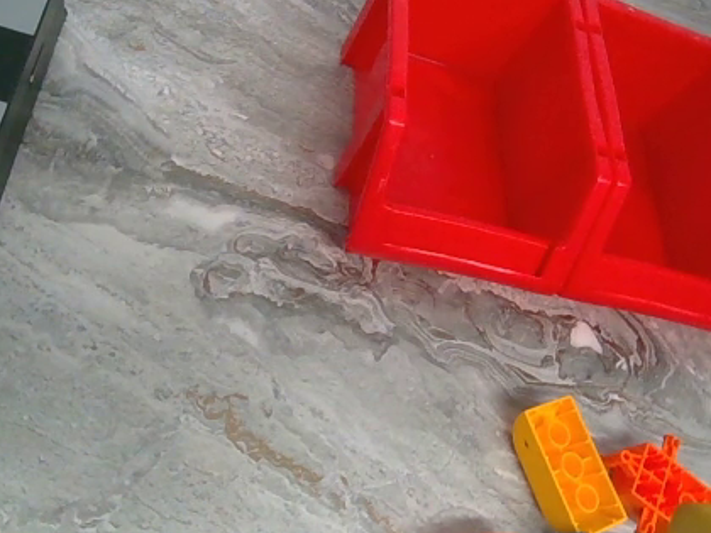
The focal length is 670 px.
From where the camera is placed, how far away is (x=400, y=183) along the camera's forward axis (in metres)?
0.39

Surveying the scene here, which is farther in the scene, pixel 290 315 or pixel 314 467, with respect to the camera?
pixel 290 315

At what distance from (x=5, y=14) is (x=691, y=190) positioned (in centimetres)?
40.3

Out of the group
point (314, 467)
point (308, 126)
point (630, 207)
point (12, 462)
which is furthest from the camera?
point (630, 207)

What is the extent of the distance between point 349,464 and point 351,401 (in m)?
0.03

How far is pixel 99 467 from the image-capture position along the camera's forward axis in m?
0.26

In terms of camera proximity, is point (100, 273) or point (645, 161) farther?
point (645, 161)

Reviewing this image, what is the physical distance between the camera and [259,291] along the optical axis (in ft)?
1.06

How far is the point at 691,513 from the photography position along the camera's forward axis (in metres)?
0.09

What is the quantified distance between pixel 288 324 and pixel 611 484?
18.4cm

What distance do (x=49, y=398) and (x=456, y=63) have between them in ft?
1.05

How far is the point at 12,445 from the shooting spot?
25.2 centimetres

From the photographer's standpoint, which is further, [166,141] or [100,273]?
[166,141]

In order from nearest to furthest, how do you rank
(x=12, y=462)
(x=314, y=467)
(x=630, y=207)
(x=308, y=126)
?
(x=12, y=462) < (x=314, y=467) < (x=308, y=126) < (x=630, y=207)

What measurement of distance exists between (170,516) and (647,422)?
0.879ft

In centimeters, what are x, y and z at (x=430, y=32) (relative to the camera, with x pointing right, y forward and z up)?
(4.6, 42.2, 14.5)

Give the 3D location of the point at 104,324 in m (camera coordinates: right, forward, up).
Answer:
(-0.111, 0.287, -0.025)

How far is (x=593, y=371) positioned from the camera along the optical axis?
1.249ft

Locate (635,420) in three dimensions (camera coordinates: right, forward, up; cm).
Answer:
(15.7, 37.7, -8.7)

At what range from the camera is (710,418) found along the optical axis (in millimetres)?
399

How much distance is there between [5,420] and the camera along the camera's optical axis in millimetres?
255

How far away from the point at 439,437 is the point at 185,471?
12.4 centimetres

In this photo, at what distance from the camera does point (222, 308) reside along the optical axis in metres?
0.31
